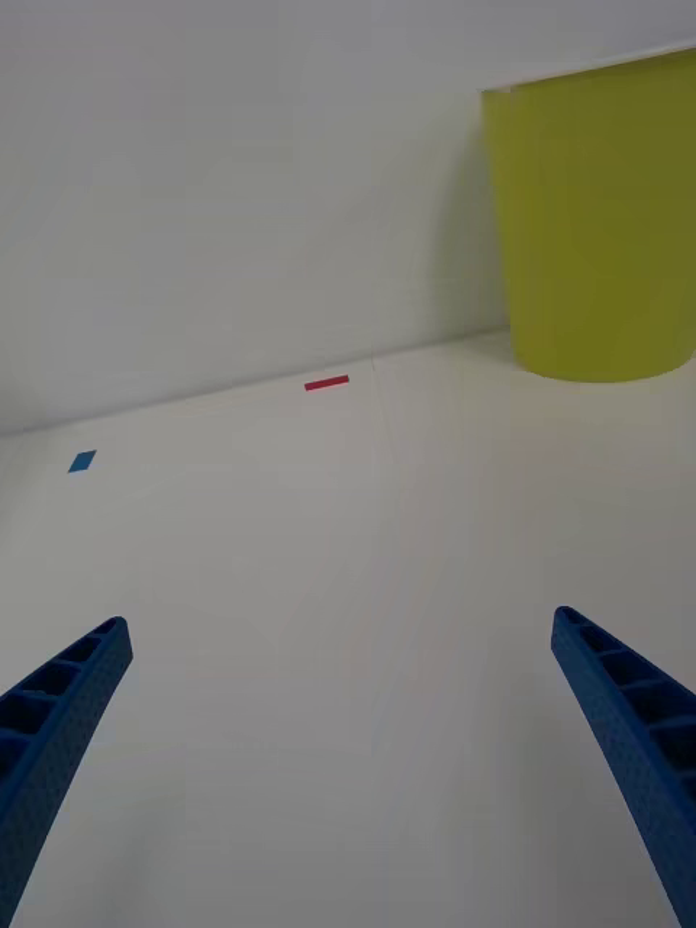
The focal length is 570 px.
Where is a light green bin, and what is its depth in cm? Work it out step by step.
Position in the image: (595, 234)
Opposite edges: (588, 71), (613, 382)
Span in pixels = sqrt((613 - 588)^2 + (382 - 71)^2) = 312 px
Actual span: about 22.9 cm
Distance = focal length * actual span / span in pixels = 570 * 22.9 / 312 = 41.8 cm
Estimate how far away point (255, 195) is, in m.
0.531
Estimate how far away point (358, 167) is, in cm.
53.1
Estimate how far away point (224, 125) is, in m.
0.500
